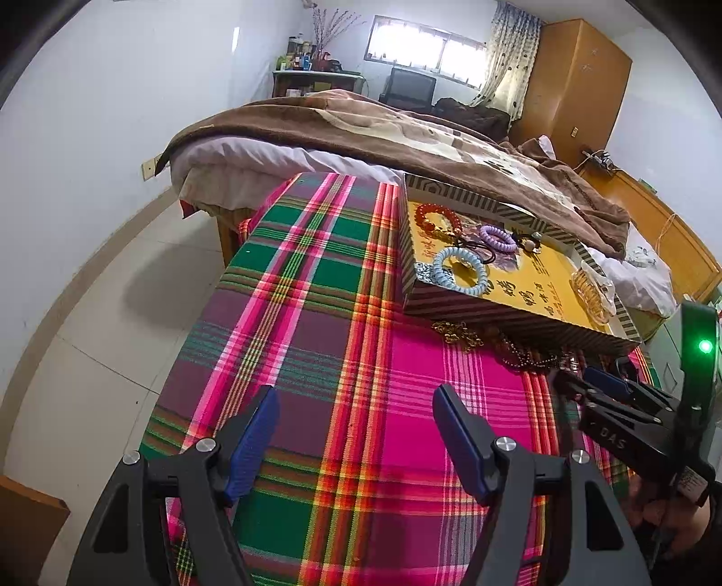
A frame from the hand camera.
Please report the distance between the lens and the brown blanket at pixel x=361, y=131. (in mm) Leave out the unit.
706
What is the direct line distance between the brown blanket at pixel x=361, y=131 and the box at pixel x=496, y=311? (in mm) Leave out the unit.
761
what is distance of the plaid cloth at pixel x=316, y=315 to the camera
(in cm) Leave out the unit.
19.5
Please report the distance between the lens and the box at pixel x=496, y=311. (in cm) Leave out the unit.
19.4
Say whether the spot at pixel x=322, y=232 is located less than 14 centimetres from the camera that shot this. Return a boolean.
False
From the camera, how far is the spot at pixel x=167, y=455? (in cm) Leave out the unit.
11.1
